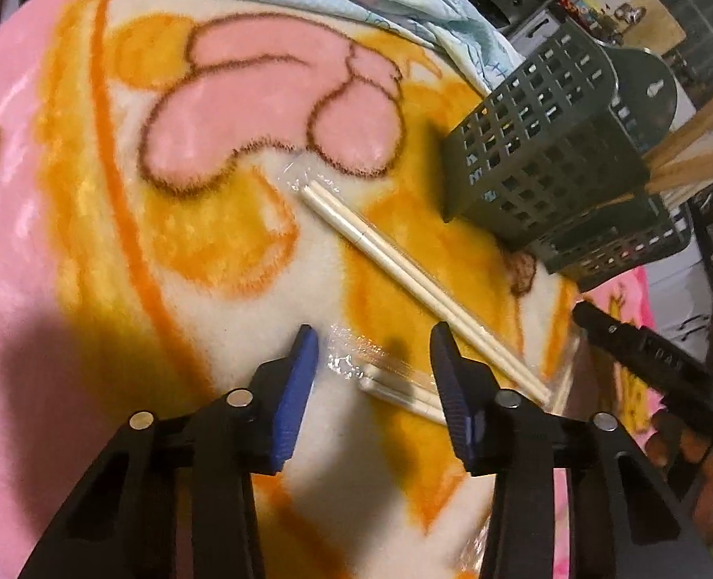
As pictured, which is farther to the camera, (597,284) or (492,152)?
(597,284)

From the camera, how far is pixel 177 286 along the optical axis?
4.00 inches

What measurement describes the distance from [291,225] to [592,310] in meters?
0.213

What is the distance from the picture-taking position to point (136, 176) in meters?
0.102

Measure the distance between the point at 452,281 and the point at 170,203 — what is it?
13.3 cm

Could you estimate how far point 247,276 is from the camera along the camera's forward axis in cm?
11.5

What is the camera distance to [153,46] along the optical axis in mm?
116

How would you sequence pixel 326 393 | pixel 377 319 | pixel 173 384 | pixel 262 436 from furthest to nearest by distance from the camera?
pixel 377 319
pixel 326 393
pixel 173 384
pixel 262 436

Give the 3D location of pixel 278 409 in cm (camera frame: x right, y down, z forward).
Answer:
(-1.9, 2.9, 7.7)

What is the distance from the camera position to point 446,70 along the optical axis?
0.251 m

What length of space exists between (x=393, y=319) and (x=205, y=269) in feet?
0.253

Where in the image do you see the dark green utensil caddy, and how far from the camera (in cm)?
(544, 164), 13.5 cm

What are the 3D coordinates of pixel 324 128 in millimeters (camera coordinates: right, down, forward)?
(-17, -80, 154)

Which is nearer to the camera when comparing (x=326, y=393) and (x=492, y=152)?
(x=326, y=393)

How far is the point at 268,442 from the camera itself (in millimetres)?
67

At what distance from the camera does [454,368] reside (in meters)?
0.090

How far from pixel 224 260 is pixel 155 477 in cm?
7.7

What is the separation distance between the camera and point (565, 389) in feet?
0.609
